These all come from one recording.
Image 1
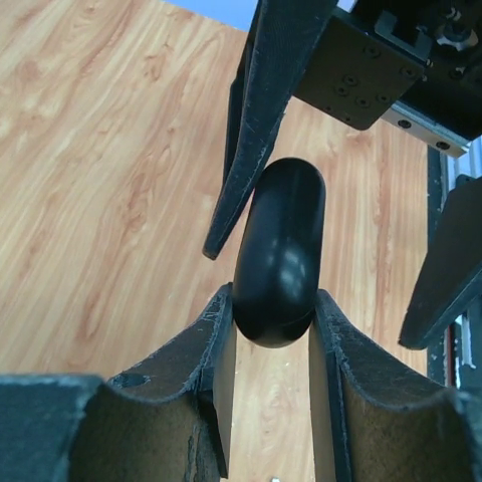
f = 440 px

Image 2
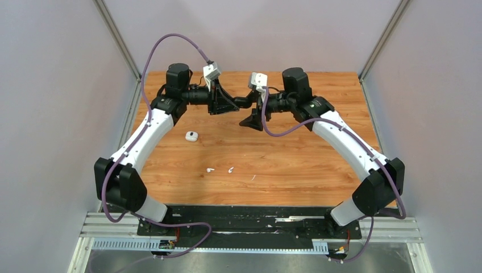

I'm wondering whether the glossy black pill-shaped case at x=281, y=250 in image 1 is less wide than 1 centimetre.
no
